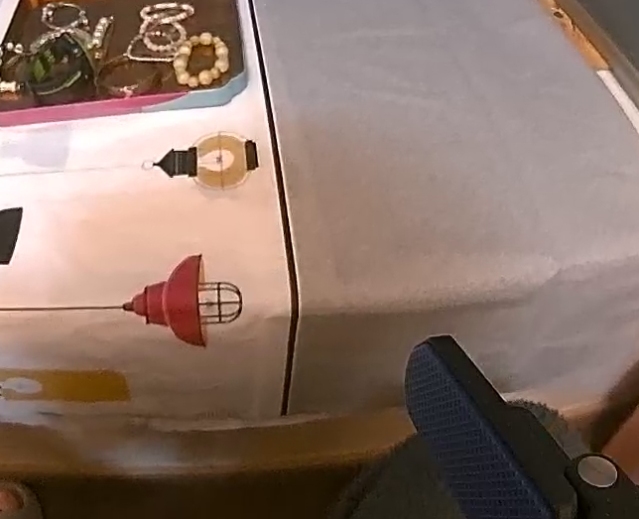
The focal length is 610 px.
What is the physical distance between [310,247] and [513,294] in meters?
0.155

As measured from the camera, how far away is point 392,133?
1.657 ft

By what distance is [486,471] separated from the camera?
9.7 centimetres

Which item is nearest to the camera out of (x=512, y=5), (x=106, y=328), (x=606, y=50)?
(x=106, y=328)

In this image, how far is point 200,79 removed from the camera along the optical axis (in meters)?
0.528

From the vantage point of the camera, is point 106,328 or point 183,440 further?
point 183,440

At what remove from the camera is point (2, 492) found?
0.734 metres

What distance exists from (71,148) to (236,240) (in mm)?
175

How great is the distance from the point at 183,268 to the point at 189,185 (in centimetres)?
8.1

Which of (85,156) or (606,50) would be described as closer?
(85,156)

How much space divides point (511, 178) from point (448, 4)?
0.845 feet

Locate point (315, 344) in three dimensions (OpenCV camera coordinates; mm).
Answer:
(-2, 61, 440)

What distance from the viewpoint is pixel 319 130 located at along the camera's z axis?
50.5 cm

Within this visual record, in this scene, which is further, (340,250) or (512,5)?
(512,5)

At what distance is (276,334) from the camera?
1.394ft

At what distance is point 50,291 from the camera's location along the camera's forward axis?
395mm

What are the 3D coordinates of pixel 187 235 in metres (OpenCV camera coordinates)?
(-0.095, -0.017, 0.432)

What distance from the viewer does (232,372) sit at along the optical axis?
453mm

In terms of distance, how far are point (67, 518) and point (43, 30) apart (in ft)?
2.194

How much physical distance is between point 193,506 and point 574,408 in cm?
52.2

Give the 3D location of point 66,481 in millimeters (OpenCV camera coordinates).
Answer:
(-346, 340, 807)

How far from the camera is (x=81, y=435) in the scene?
2.128ft

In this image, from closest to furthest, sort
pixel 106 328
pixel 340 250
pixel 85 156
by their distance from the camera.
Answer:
pixel 106 328
pixel 340 250
pixel 85 156
